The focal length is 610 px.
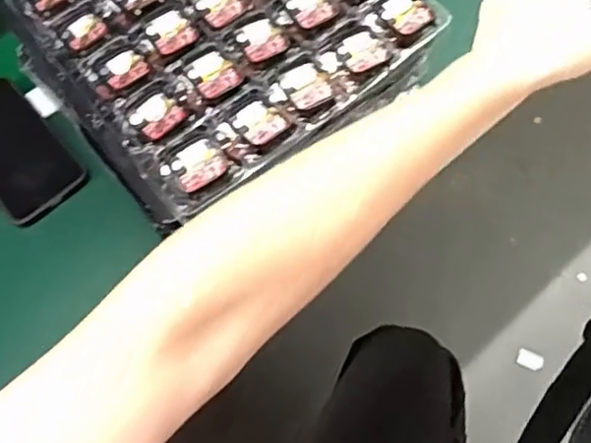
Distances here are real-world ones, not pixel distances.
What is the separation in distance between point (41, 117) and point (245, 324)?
0.405 meters

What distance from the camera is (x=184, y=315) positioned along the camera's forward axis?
28.3 cm

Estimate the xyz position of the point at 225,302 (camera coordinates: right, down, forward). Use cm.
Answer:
(-3.3, 3.6, 29.4)

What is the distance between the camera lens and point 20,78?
62.3 cm

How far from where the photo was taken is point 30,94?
2.053 feet

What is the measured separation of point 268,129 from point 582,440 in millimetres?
327

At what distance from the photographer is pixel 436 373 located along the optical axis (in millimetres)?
708

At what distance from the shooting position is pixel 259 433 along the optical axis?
3.860 feet

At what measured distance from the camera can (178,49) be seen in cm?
47.4

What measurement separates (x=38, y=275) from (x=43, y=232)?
0.040 m

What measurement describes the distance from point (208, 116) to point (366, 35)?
139mm

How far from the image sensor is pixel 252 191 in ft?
1.066

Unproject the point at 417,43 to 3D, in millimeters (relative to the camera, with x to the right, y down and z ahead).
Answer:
(96, -141, 467)

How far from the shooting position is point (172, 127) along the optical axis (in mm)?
444

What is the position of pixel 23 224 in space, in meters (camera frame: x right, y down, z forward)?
(-0.249, 0.000, 0.568)

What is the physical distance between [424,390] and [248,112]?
0.396 metres

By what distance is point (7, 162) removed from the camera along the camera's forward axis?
1.936ft
